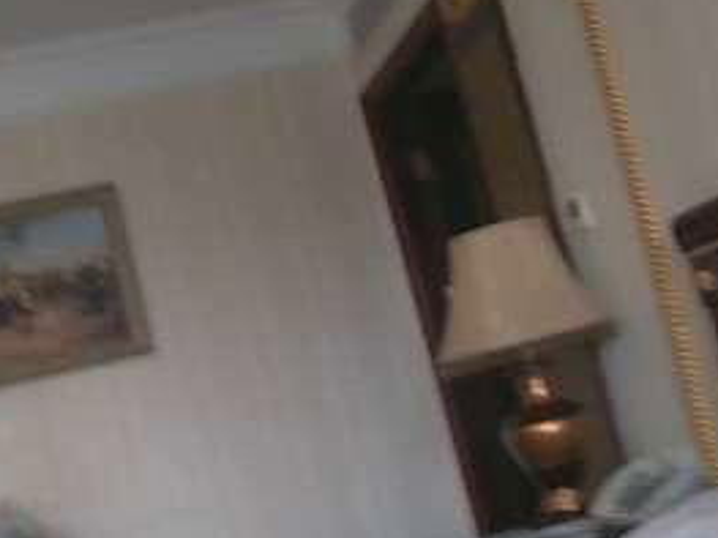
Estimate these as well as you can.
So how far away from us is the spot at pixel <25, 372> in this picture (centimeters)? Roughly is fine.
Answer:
Roughly 357 centimeters
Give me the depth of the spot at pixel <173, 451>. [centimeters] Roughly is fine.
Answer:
Roughly 365 centimeters
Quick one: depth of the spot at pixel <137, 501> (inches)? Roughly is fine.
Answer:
Roughly 141 inches
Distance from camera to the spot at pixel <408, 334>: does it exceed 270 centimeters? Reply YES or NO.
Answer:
YES
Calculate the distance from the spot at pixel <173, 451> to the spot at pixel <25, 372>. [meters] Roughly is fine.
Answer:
Roughly 0.58 meters
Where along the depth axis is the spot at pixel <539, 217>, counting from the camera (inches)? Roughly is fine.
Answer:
Roughly 105 inches
